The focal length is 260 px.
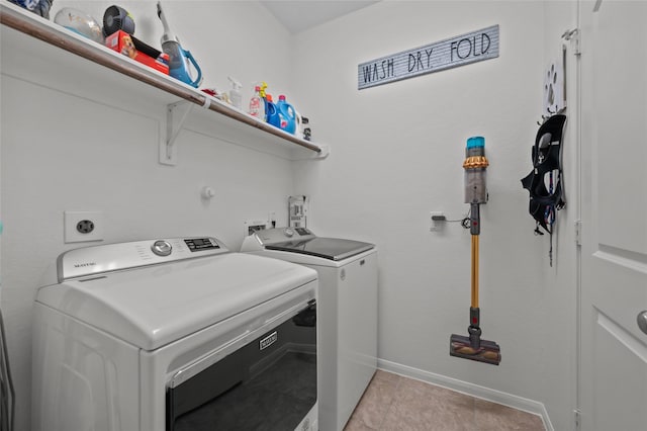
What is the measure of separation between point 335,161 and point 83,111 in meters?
1.58

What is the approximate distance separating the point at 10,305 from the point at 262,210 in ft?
4.37

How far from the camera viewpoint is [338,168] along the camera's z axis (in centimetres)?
221

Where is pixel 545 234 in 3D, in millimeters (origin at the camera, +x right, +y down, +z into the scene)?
(1280, 108, 1512)

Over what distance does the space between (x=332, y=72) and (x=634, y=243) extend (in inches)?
84.7

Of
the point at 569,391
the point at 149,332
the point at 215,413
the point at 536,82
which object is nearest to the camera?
the point at 149,332

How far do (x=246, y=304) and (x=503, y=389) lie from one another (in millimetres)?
1848

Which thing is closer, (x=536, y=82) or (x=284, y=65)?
(x=536, y=82)

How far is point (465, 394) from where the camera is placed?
69.3 inches

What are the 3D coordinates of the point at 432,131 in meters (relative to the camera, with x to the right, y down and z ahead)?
(0.78, -0.60, 1.87)

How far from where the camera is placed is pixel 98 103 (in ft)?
3.61

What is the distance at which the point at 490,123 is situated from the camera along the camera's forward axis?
1.71 m

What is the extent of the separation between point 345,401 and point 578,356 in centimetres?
111

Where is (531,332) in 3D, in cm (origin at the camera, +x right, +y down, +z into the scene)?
(128, 72, 161)

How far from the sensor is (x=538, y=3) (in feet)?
5.14

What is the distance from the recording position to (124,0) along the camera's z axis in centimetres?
123

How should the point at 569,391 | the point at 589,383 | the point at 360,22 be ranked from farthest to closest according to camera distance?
the point at 360,22
the point at 569,391
the point at 589,383

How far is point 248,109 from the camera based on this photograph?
6.26 feet

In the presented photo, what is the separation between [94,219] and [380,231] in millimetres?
1697

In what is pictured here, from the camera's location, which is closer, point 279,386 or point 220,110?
point 279,386

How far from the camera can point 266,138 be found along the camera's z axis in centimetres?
194

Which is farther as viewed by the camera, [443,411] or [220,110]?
[443,411]

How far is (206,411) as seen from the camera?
0.71 metres
